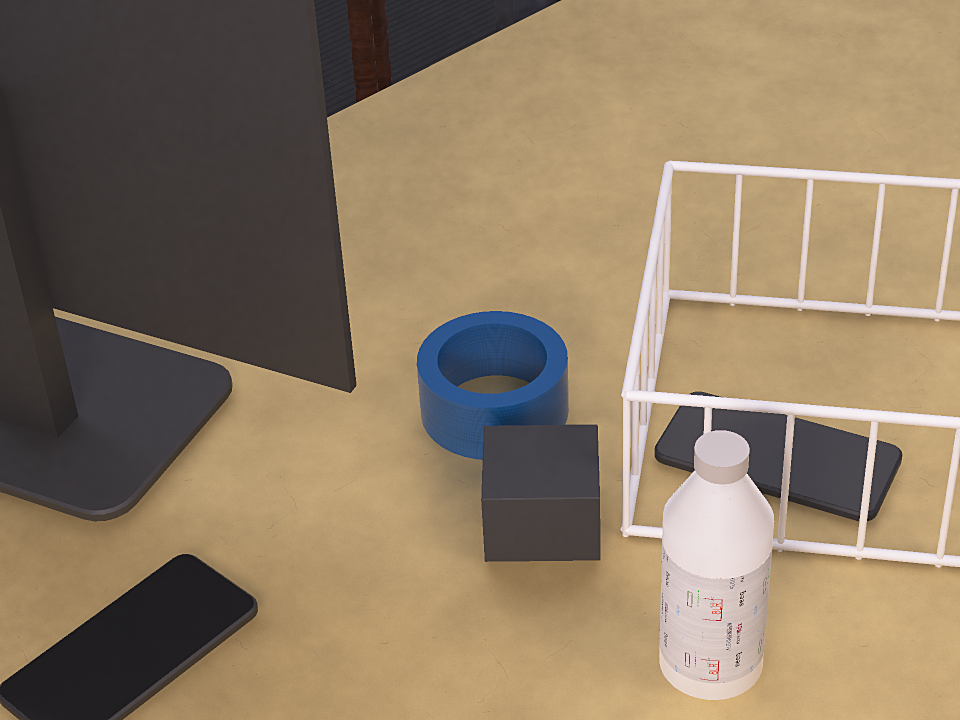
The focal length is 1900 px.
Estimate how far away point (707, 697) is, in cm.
113.0
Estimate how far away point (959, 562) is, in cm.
119.9
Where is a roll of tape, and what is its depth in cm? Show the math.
Location: (490, 356)
Opposite edges: (419, 387), (567, 383)
Span in pixels = √((567 − 419)² + (387 − 383)²) = 148 px
Actual span ≈ 10.1 cm
Depth = focal length × actual span ÷ span in pixels = 1900 × 10.1 ÷ 148 = 129.7 cm
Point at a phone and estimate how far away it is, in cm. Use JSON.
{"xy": [814, 458], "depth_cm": 127.7}
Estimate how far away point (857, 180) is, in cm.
133.0
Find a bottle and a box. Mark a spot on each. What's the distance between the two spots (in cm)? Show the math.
Bottle: pixel (715, 573), depth ≈ 106.2 cm
Box: pixel (541, 493), depth ≈ 119.2 cm
Offset across the image ≈ 10.0 cm
Depth offset = 119.2 − 106.2 = 13.0 cm
Distance = √(offset across the image² + depth offset²) = √(10.0² + 13.0²) = 16.4 cm
